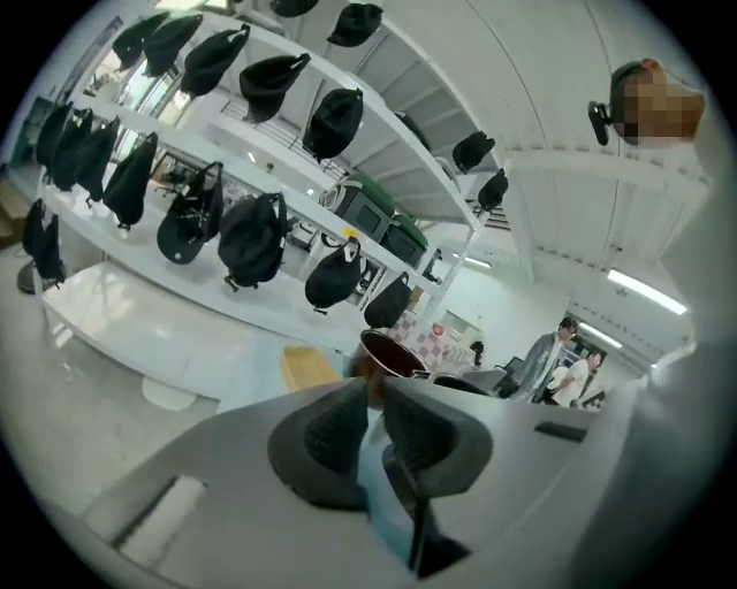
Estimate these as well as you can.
[INFO] camera distance the spot at pixel 466,274 minus the spot at pixel 332,216 (centimetres): 396
[INFO] camera distance the spot at pixel 479,173 minus the spot at pixel 357,184 (centimetres): 25
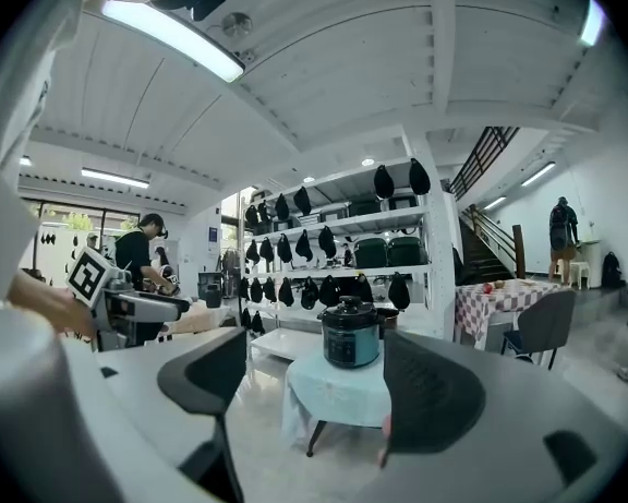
[INFO] camera distance the spot at pixel 198,292 minus the spot at pixel 228,194 (centimetres): 62
[INFO] camera distance the spot at pixel 304,246 minus the spot at pixel 294,372 (centimetres): 86
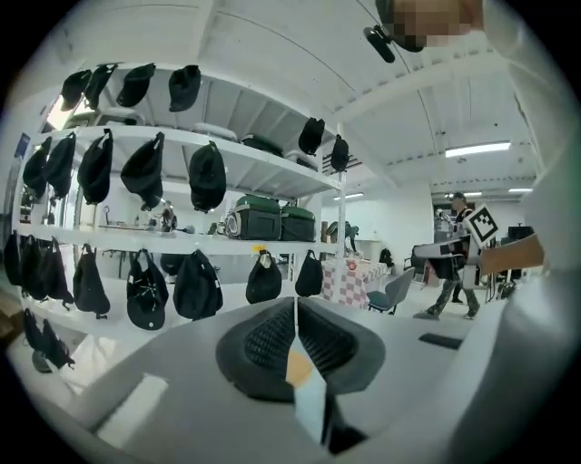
[INFO] camera distance the spot at pixel 387,217 minus the spot at pixel 250,166 (centimetres): 309
[INFO] camera distance the spot at pixel 371,219 minus the spot at pixel 220,195 (centimetres): 369
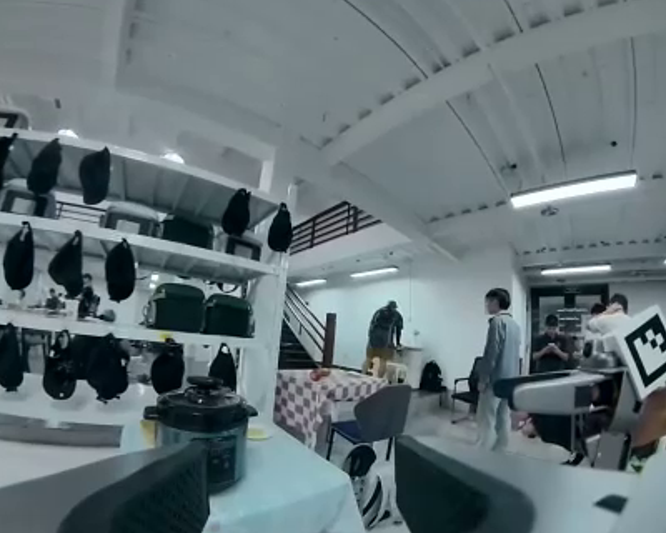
[INFO] camera distance the spot at pixel 457,242 minus the spot at pixel 217,305 (centimetres): 305
[INFO] camera distance the spot at pixel 107,214 minus the spot at pixel 283,468 (centimetres): 43
